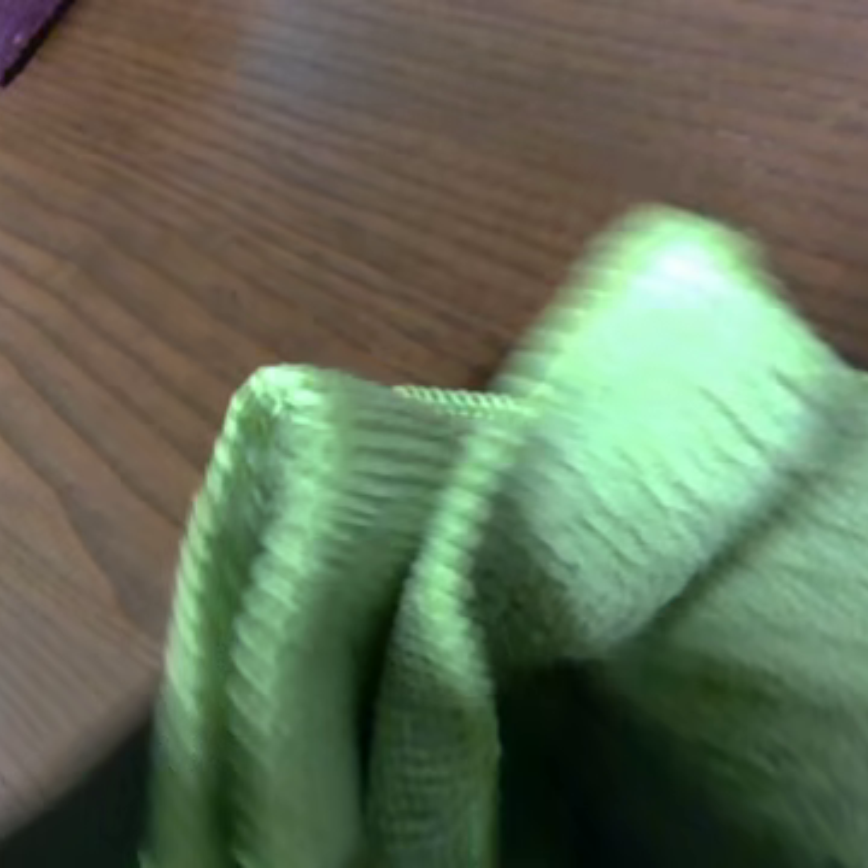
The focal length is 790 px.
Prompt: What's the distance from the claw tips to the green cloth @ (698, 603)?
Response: 6.8 cm

